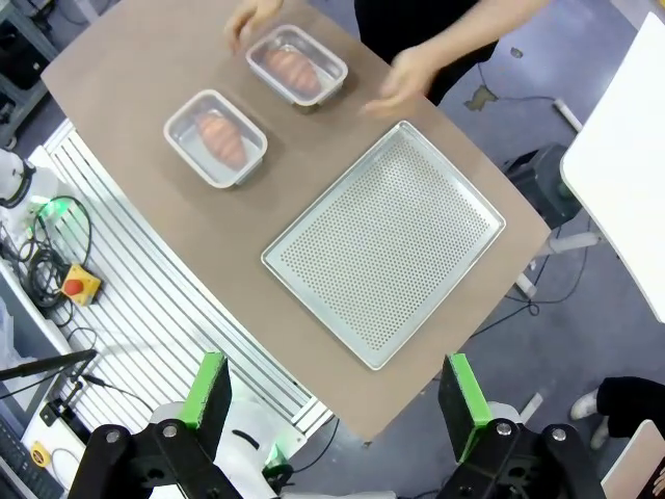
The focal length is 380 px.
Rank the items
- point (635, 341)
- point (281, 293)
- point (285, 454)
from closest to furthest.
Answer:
point (281, 293)
point (285, 454)
point (635, 341)

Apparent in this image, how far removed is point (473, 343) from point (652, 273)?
0.932 metres

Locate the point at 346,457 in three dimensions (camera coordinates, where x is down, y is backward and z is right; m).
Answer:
(0.899, -1.520, 0.059)

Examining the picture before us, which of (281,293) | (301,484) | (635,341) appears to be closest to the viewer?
(281,293)

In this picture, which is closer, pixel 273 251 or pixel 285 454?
pixel 273 251

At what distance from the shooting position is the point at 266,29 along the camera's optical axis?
73.7 centimetres

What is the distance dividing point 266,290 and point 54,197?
25.26 inches

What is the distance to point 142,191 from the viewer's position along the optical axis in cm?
68.7

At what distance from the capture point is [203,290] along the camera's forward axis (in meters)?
0.813

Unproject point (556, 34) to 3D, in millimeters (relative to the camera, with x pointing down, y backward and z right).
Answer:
(-1454, -1845, 1461)

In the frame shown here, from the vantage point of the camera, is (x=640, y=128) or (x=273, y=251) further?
(x=640, y=128)

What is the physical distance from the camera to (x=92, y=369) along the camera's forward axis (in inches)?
30.32

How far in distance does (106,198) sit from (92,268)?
0.179 metres

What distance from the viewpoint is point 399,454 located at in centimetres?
153.7

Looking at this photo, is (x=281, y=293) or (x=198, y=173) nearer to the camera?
(x=198, y=173)

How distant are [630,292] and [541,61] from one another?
4.795ft

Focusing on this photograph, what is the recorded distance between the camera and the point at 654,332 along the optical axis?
168.9cm

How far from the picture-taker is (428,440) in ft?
5.088

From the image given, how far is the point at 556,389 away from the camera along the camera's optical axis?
1608 mm

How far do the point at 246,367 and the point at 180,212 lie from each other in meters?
0.367

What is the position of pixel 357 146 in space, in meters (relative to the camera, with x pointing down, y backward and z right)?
(-0.221, -0.727, 0.049)

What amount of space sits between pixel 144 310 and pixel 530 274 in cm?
162.7

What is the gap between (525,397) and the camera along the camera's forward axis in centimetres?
159.3
